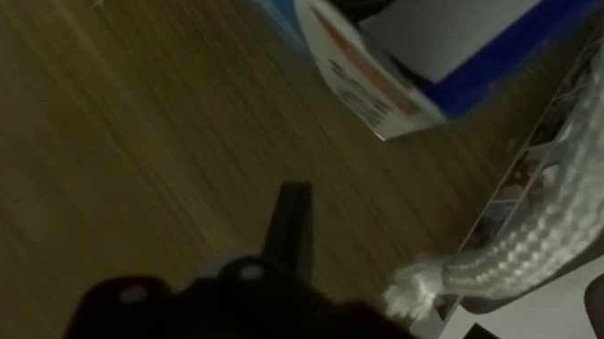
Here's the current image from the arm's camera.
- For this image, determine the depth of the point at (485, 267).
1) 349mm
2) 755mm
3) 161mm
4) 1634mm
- 3
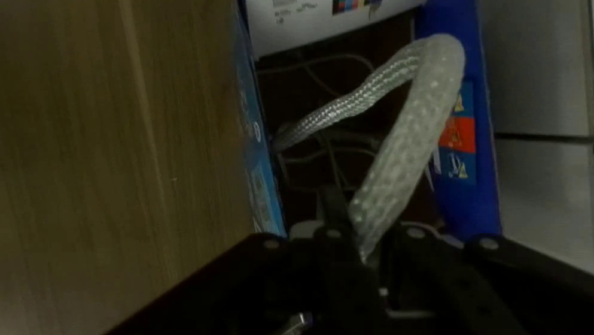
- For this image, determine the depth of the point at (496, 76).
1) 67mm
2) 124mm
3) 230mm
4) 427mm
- 4
